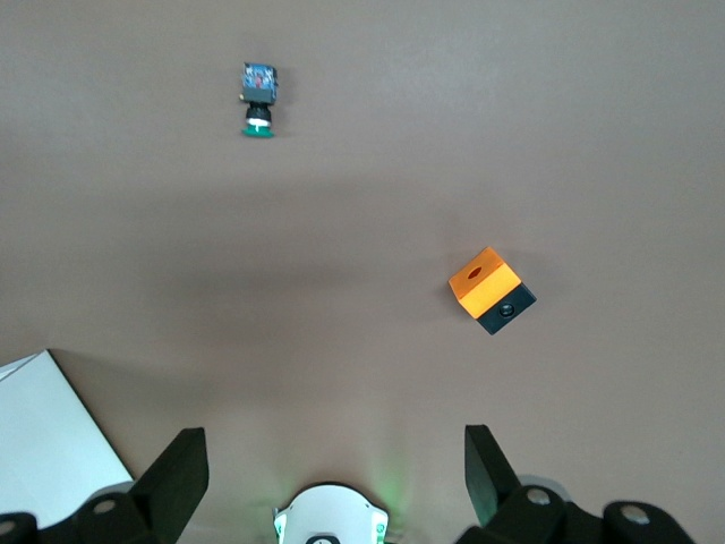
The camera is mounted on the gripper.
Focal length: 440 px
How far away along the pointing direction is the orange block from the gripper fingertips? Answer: Approx. 14.2 in.
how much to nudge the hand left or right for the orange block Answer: 6.3 in to the right.
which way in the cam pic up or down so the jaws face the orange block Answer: Up.
